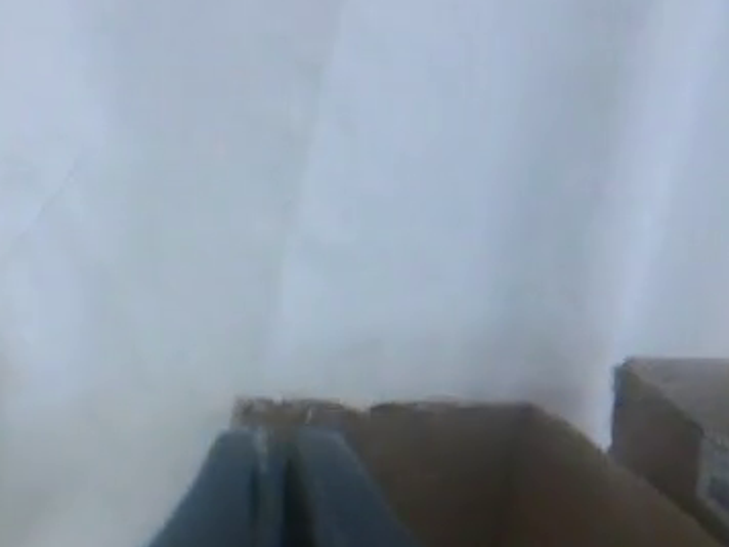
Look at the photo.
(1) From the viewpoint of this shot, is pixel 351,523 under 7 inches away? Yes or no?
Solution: yes
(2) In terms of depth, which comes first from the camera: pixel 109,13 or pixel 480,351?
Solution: Looks like pixel 109,13.
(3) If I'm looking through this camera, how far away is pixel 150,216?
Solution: Somewhere near 22.2 inches.
